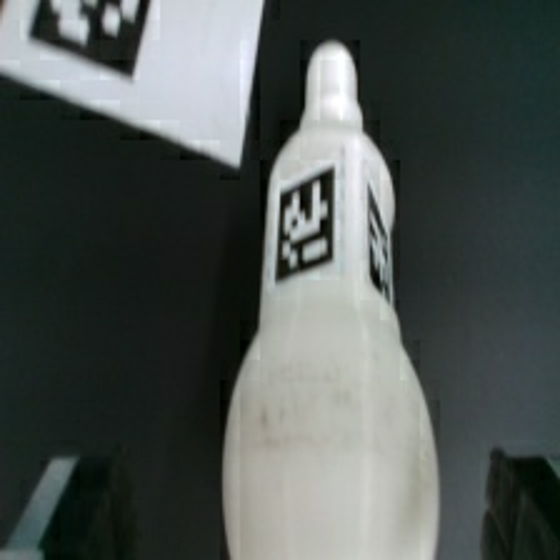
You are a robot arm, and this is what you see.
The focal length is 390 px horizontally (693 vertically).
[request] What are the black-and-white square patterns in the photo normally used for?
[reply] visual tracking by a camera
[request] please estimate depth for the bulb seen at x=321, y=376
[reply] approximately 3.7 in
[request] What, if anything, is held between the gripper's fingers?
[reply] nothing
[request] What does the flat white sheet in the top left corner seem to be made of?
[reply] paper or card
